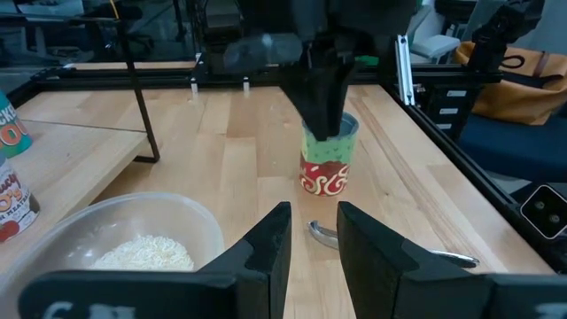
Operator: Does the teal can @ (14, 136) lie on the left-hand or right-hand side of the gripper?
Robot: Left
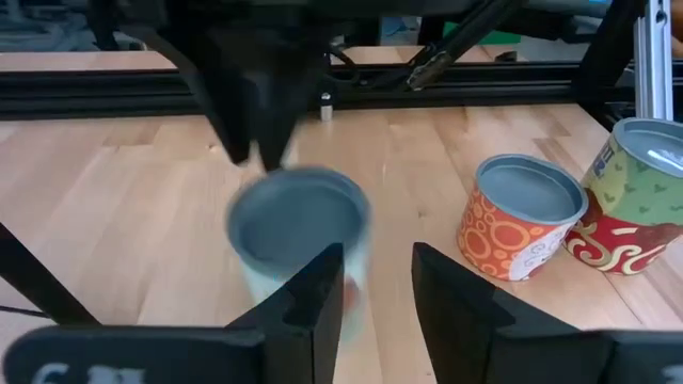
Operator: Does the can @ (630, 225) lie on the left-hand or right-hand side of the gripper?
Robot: Right
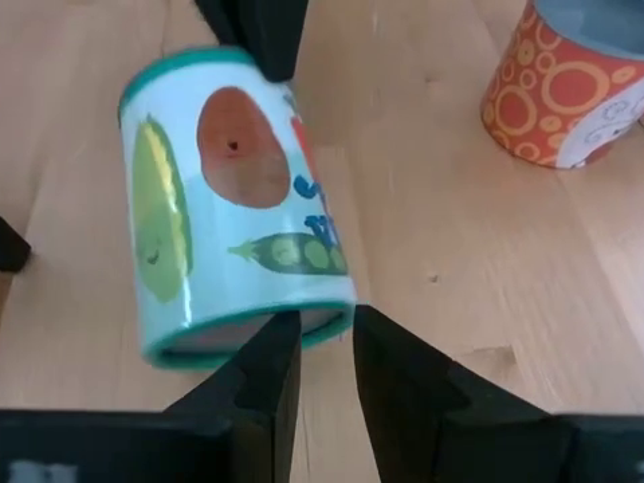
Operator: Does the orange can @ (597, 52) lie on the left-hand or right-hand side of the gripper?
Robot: Right
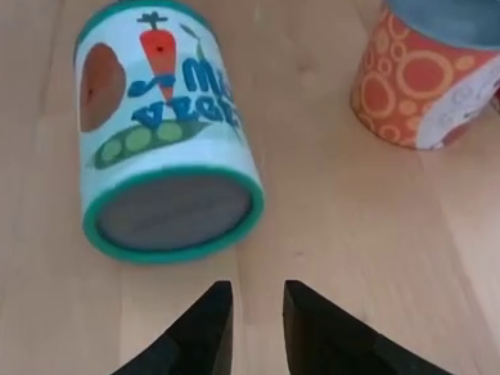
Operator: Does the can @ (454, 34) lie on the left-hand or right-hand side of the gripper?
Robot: Right
